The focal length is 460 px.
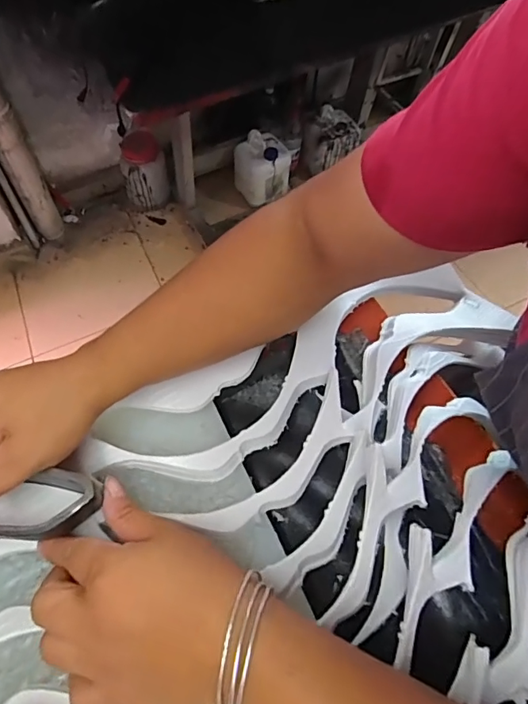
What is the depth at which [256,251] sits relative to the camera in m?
0.337

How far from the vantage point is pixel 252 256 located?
338 mm

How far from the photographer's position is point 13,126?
1224 mm

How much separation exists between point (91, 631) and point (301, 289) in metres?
0.250

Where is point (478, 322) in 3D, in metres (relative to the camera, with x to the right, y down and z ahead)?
(0.188, -0.036, 0.453)

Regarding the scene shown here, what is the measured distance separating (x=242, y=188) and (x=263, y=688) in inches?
68.37

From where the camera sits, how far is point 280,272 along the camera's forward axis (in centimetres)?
34.7

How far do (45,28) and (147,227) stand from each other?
0.778 m

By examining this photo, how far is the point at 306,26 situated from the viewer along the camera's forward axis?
1322 mm

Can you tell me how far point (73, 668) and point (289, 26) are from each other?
1587 mm

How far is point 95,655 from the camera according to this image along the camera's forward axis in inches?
10.25

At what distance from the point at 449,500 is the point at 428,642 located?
9.1 cm

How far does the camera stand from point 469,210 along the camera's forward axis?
0.256 metres

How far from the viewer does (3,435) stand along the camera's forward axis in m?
0.281

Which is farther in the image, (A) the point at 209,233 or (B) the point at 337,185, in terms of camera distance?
(A) the point at 209,233

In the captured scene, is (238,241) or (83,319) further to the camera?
(83,319)

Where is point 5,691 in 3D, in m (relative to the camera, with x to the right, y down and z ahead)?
(-0.163, 0.204, 0.299)

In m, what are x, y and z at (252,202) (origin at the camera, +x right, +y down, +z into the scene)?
(-0.060, -0.616, 1.768)

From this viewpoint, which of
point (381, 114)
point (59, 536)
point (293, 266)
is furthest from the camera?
point (381, 114)

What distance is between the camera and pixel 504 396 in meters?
0.304

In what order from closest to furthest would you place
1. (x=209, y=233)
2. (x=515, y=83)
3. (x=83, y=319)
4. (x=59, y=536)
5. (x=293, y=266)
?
(x=515, y=83) < (x=59, y=536) < (x=293, y=266) < (x=83, y=319) < (x=209, y=233)

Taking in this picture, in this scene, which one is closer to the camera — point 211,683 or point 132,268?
point 211,683

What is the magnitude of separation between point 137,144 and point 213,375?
1.469 metres
